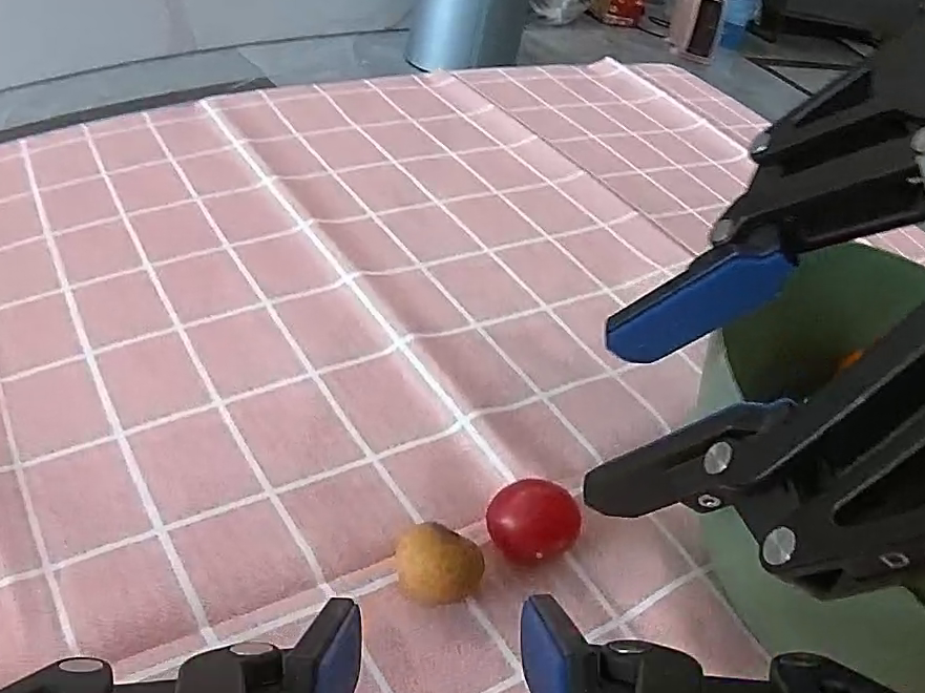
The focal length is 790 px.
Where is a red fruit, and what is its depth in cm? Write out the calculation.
Location: (532, 521)
Edge pixels: (514, 482), (552, 556)
Size in pixels = sqrt((552 - 514)**2 + (556 - 482)**2) = 83 px
Real size ~ 2.6 cm
Depth = focal length * real size / size in pixels = 790 * 2.6 / 83 = 24.7 cm
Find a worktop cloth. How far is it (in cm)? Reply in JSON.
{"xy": [135, 387], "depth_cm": 27.5}
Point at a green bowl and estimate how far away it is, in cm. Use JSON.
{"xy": [847, 293], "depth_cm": 28.8}
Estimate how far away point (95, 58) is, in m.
1.35
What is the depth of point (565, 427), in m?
0.29
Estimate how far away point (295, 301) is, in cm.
32.2
